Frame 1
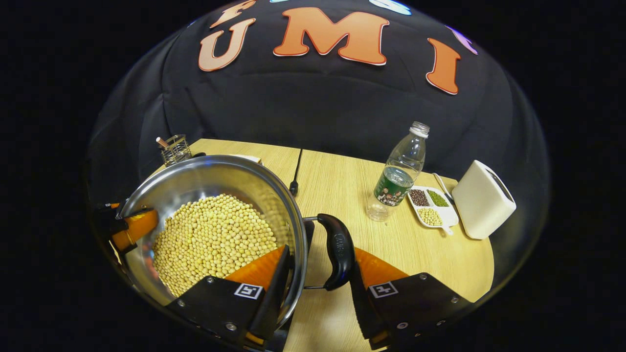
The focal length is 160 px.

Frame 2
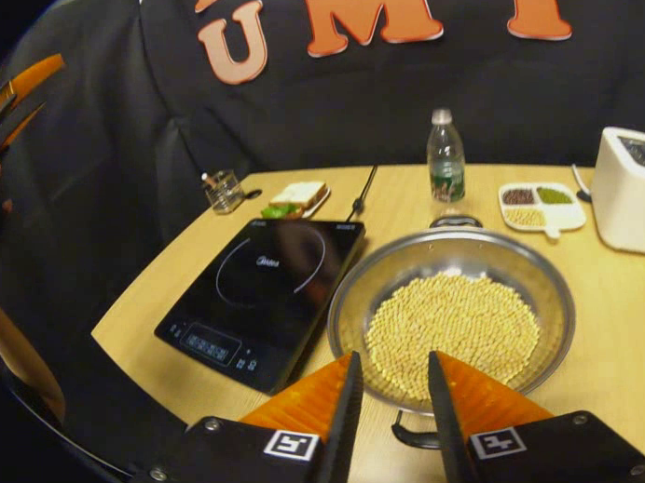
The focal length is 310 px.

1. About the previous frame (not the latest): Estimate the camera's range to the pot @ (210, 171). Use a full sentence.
The distance between the lens and the pot @ (210, 171) is 177 mm.
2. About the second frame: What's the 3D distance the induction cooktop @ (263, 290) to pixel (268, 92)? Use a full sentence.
As the crow flies, the induction cooktop @ (263, 290) to pixel (268, 92) is 658 mm.
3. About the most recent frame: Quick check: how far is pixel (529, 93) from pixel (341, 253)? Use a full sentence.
Measured in 3D, the distance from pixel (529, 93) to pixel (341, 253) is 588 mm.
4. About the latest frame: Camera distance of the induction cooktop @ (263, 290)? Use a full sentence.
The z-distance from the camera to the induction cooktop @ (263, 290) is 386 mm.
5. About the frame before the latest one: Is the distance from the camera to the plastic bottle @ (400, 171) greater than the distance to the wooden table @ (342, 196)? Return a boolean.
False
